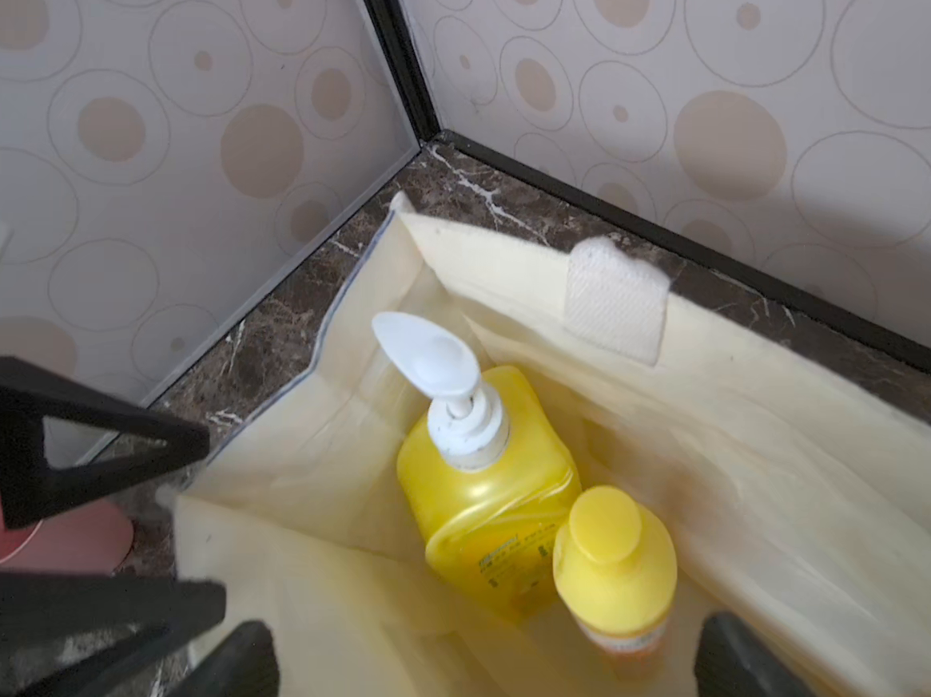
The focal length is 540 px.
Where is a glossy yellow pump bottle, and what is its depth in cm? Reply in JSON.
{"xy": [484, 460], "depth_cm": 24.2}
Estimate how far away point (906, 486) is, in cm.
15.8
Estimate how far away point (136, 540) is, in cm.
52.6
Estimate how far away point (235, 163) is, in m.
0.63
